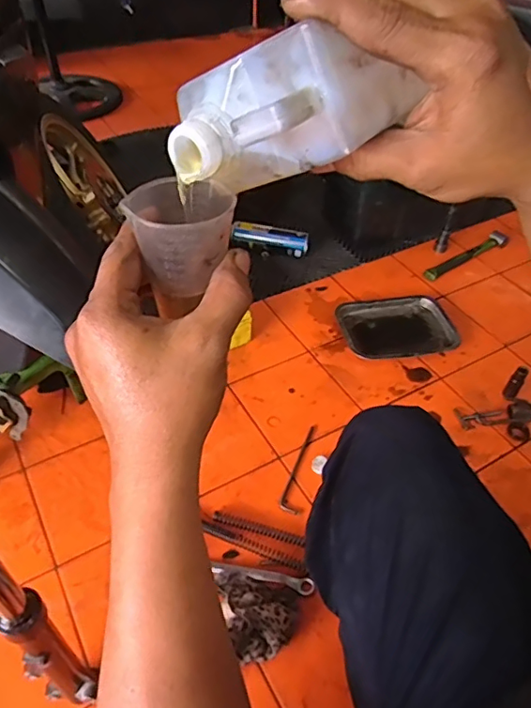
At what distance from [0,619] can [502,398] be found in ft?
3.106

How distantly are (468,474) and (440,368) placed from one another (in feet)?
2.057

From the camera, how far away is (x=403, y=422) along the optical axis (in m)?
0.556

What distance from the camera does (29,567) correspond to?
31.80 inches

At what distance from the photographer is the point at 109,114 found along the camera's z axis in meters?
2.081

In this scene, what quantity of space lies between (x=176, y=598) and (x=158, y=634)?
0.053 ft

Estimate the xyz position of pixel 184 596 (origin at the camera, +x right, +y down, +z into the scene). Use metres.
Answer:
(-0.037, 0.111, 0.245)

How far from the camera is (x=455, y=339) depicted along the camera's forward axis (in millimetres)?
1176

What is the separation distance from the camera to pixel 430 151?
24.6cm

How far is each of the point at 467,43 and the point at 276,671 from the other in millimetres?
758

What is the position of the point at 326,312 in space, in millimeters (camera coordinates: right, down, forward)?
(142, -98, 1257)

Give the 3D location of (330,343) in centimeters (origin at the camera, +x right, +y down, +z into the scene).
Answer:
(14.3, -2.4, 117.5)

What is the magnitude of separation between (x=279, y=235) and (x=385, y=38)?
3.833ft

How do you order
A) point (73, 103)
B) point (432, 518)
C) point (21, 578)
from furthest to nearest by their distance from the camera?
1. point (73, 103)
2. point (21, 578)
3. point (432, 518)

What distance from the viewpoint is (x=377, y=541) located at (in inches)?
19.72

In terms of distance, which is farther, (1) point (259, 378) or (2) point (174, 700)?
(1) point (259, 378)

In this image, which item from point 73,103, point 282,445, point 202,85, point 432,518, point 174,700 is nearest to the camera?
point 174,700

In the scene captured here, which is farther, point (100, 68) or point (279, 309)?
point (100, 68)

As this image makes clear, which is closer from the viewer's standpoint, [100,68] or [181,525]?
[181,525]

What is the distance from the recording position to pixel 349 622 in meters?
0.513

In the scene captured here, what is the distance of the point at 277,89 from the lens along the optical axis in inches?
9.59

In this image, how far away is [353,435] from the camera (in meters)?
0.545

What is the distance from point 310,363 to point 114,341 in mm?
900
